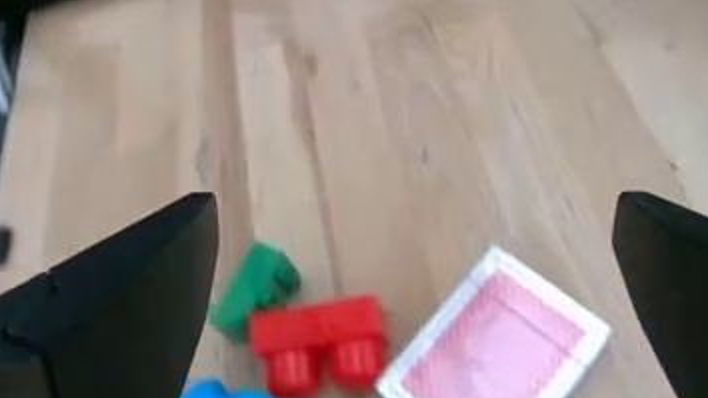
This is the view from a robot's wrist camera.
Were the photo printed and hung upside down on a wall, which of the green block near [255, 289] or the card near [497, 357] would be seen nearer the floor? The green block.
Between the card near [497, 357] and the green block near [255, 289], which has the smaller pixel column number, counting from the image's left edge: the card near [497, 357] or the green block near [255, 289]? The green block.
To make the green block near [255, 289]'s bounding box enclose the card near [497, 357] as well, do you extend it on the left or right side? Right.
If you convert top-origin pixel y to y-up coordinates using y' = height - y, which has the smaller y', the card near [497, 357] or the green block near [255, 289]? The card.
